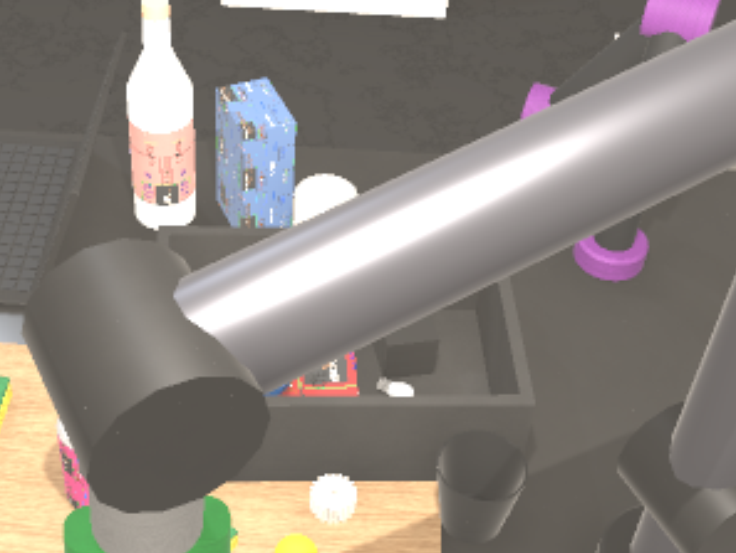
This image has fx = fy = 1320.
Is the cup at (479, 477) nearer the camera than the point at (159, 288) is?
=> Nope.
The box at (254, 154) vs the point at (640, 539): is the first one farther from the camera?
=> Yep.
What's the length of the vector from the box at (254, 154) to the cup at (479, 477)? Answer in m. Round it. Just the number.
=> 0.5
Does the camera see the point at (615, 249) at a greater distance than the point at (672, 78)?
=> Yep.
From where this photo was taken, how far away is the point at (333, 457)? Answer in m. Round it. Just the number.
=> 1.3
